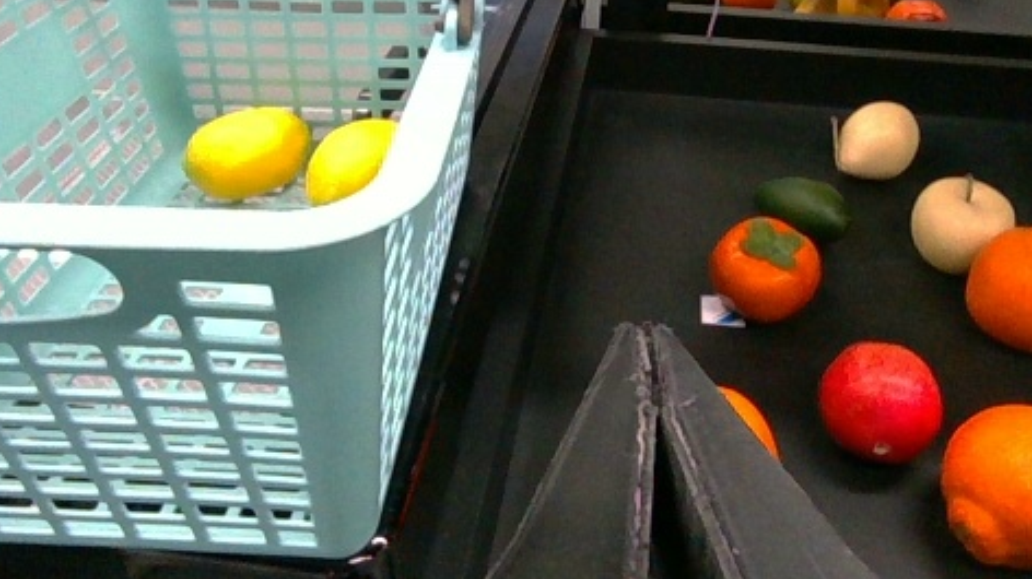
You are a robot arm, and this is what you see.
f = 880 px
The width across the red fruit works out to 7.8 cm.
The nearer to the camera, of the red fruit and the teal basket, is the teal basket.
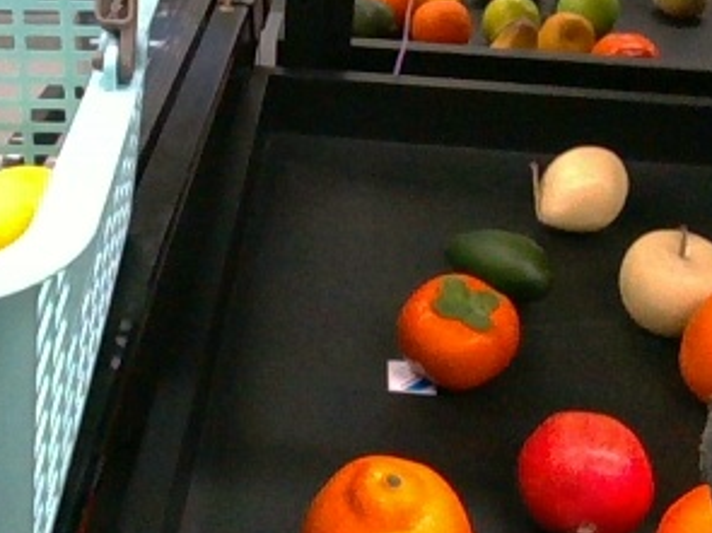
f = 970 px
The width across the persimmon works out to 8.5 cm.
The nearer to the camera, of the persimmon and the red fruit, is the red fruit.
